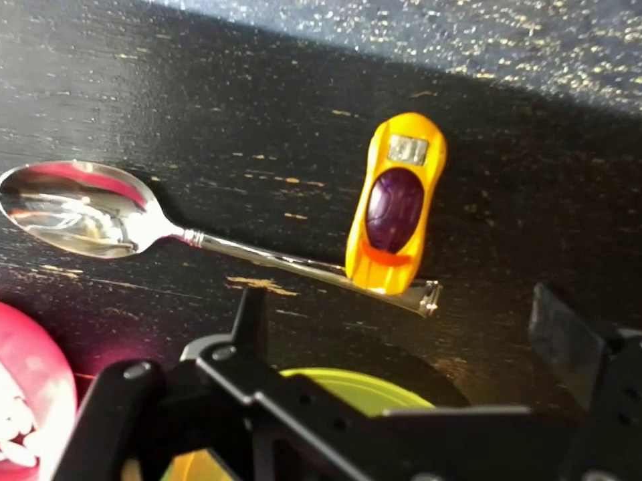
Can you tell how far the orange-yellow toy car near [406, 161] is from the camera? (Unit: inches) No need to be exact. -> 8 inches, roughly.
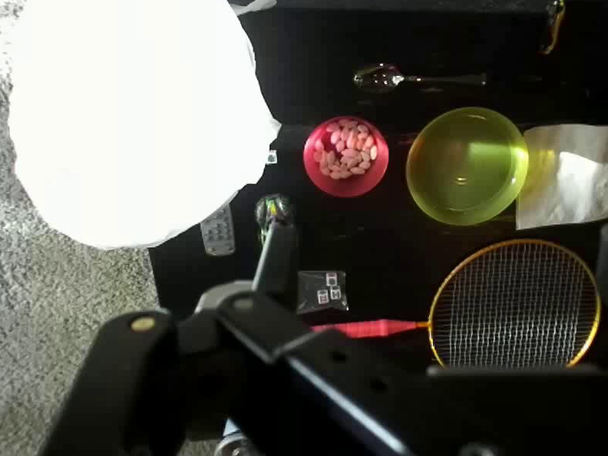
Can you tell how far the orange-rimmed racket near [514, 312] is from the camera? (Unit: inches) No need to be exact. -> 37 inches, roughly.
